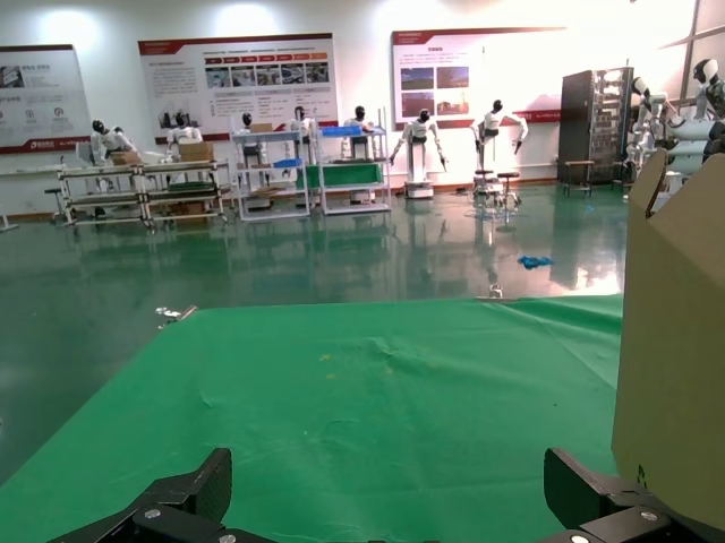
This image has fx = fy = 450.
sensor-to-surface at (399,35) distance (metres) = 5.71
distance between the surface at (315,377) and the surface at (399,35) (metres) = 6.02
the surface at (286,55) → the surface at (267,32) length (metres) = 0.35
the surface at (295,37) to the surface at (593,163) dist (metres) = 4.16
